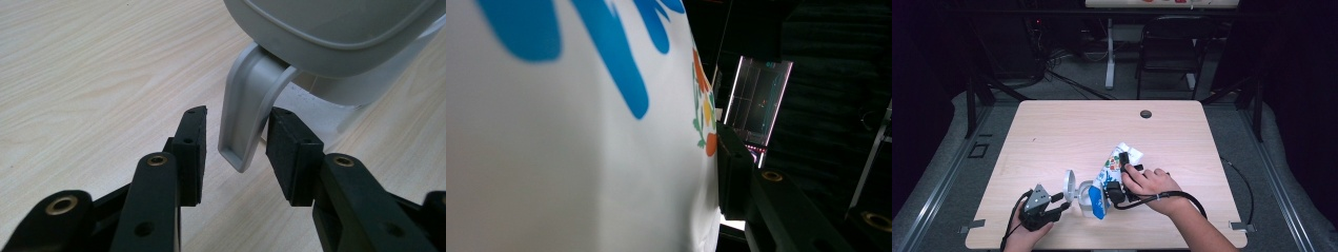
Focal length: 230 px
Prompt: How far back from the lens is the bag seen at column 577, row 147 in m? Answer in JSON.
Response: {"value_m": 0.05}

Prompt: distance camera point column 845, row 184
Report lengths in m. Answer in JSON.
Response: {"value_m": 2.12}

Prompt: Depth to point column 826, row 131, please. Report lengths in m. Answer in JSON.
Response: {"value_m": 2.05}

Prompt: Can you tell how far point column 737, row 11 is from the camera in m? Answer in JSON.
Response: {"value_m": 1.65}

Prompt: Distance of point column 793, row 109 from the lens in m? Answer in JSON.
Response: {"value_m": 2.06}

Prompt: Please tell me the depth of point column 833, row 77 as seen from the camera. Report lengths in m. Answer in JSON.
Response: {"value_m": 1.96}

